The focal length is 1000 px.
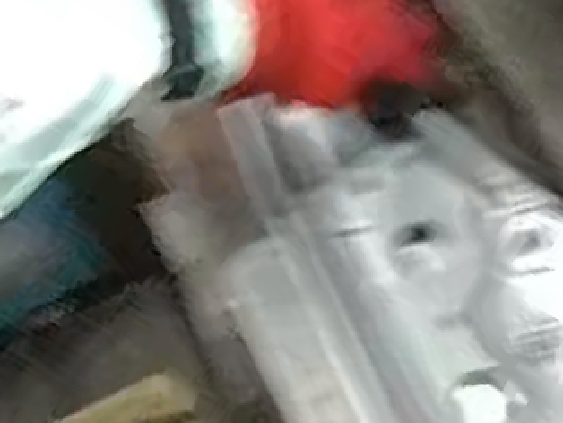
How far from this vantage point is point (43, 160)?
38.9cm

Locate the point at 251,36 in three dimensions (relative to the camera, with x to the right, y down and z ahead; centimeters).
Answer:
(-1.2, -7.0, 40.1)

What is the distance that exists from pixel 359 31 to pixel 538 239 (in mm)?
126

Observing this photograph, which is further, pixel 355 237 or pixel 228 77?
pixel 355 237

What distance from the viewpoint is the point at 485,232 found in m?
0.470

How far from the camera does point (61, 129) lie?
380mm

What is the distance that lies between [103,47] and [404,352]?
0.211 m

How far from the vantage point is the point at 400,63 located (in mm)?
470

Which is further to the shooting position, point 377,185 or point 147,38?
point 377,185

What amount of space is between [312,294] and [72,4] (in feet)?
0.640

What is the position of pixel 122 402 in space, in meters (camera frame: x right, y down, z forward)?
(-0.096, 0.116, 0.631)

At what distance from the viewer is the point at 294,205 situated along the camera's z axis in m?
0.517

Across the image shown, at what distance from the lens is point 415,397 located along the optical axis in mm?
478

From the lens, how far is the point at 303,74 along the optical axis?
1.422ft

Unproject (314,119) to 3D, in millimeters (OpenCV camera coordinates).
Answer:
(17, -48, 514)

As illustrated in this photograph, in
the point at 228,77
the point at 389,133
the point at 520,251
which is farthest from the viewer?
the point at 389,133

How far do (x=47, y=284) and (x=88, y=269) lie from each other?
0.195 feet

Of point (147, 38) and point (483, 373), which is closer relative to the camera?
point (147, 38)

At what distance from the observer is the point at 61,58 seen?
0.373 metres

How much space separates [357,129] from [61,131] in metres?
0.175

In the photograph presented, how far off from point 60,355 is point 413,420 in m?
1.068

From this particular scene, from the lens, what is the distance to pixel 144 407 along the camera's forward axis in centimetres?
63.3

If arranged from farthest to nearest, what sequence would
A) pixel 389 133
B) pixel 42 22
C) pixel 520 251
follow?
pixel 389 133, pixel 520 251, pixel 42 22
